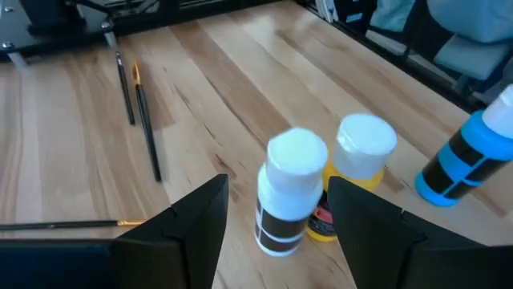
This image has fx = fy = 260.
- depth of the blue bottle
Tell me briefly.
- 16.4 cm or so.
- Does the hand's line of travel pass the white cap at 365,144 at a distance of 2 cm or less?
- no
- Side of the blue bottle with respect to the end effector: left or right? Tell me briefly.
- Right, that's it.
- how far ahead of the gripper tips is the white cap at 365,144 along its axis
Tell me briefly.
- About 1.5 cm, forward only.
